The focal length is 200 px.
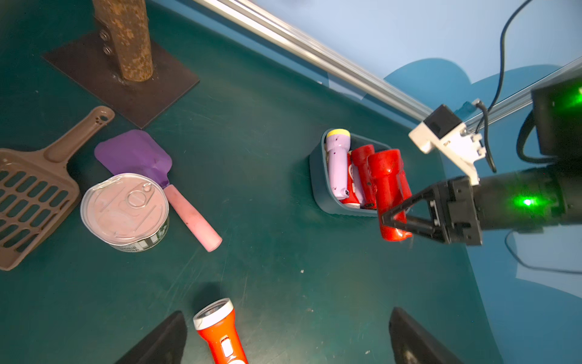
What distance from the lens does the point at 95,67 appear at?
297mm

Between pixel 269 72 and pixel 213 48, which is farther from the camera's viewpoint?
pixel 269 72

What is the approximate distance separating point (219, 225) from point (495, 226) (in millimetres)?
335

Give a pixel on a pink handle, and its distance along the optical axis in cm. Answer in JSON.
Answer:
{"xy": [189, 217], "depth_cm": 27.7}

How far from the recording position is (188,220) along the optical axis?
27.7 cm

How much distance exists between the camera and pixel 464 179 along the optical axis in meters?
0.216

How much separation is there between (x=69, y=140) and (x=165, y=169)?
10.7 cm

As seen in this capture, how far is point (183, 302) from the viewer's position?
266 millimetres

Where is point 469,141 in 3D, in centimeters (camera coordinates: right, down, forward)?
(20.0, -5.3, 22.2)

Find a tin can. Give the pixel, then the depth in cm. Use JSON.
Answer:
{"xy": [126, 210], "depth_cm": 21.9}

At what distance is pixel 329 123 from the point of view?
50.7cm

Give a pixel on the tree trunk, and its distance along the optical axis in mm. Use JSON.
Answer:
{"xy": [126, 37], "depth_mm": 258}

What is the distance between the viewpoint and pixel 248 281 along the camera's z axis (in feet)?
1.024

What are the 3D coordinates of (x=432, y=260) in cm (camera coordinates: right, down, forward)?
(38.7, 16.7, 54.2)

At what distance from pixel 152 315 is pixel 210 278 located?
7.4cm

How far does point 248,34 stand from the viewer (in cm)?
43.5

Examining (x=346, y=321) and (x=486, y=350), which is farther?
(x=486, y=350)

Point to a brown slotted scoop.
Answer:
(31, 189)

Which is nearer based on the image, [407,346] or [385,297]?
[407,346]

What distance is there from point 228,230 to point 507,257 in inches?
30.63

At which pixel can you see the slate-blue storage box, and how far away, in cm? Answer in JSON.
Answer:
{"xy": [318, 186], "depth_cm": 37.7}

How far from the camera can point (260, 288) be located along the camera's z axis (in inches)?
12.47
